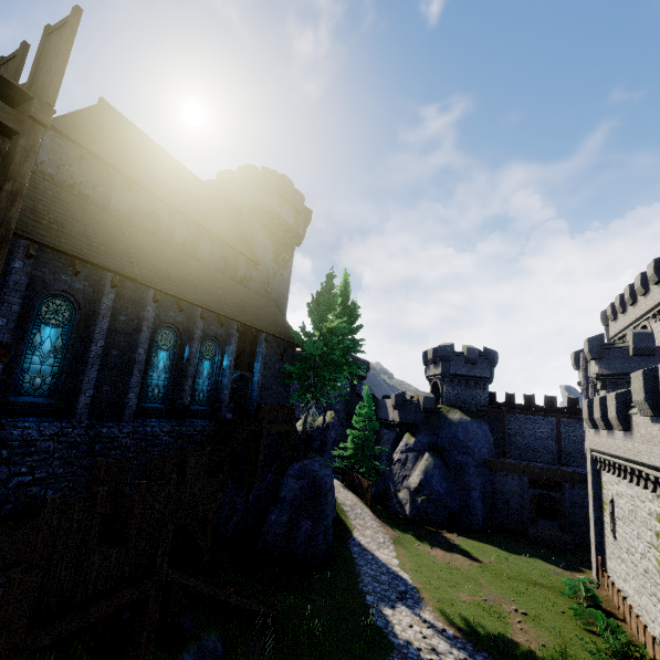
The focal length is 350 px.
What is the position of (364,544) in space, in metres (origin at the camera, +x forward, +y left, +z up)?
(25.14, -2.40, -15.22)

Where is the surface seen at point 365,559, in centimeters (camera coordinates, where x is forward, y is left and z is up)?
(2283, -225, -1481)

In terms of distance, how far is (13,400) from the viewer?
11.4 meters

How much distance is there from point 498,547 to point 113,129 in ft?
125

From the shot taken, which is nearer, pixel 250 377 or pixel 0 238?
pixel 0 238

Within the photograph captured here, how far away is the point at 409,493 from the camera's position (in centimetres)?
3360

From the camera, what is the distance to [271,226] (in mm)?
30697

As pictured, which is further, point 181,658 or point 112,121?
point 112,121

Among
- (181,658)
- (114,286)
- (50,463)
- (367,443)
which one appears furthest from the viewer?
(367,443)

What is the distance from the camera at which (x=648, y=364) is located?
28.2 meters

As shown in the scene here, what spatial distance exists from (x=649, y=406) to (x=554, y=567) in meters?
17.1

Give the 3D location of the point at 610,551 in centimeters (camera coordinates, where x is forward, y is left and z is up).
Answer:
(2206, -1710, -1350)

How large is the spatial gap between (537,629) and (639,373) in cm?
1314

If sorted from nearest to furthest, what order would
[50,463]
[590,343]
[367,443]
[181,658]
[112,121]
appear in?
[181,658]
[50,463]
[112,121]
[590,343]
[367,443]

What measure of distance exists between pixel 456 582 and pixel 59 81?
2757 centimetres

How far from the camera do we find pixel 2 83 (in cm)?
581

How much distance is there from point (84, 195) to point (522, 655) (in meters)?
28.3

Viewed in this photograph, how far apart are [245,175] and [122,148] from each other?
11854 millimetres

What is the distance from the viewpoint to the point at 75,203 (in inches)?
568

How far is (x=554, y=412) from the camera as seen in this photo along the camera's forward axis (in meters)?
39.6

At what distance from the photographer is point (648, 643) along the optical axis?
16238 millimetres

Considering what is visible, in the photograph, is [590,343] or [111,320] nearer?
[111,320]

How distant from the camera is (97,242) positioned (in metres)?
14.3
